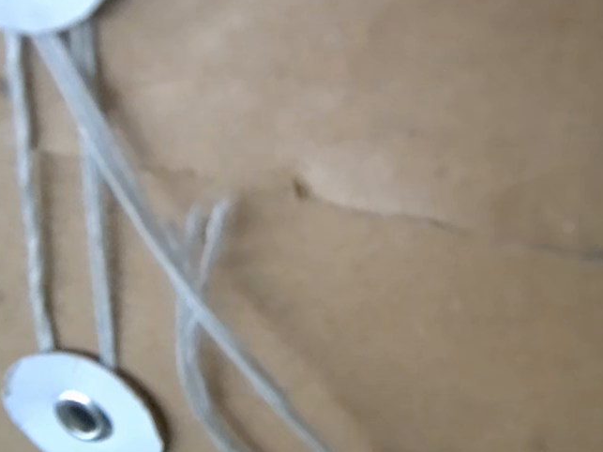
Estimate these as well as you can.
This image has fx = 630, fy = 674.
What's the camera's distance to the point at x=403, y=281?
a: 7 cm
b: 14 cm
Answer: a
What depth would a depth sensor at the camera report for the point at x=232, y=427?
a: 5 cm
b: 9 cm
Answer: b
I want to know how far the point at x=275, y=263 is from the point at x=466, y=396. Round it.
Answer: 3 cm
